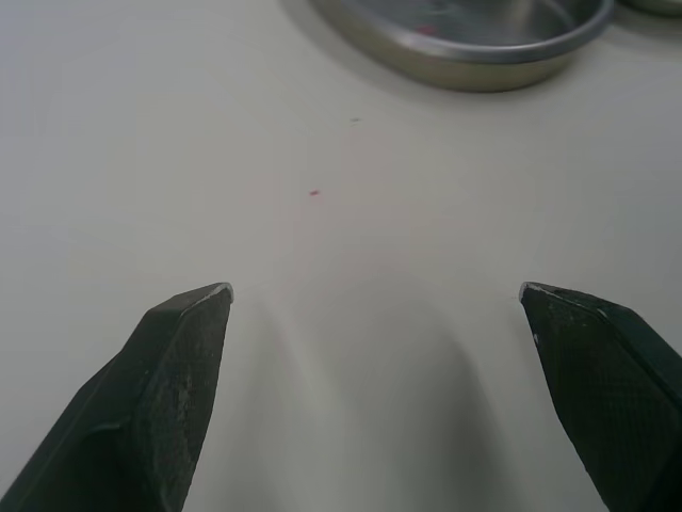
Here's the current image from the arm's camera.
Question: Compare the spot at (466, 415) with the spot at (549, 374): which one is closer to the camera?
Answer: spot at (549, 374)

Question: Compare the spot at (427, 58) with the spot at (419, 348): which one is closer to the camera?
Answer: spot at (419, 348)

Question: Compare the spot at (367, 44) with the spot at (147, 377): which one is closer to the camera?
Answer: spot at (147, 377)

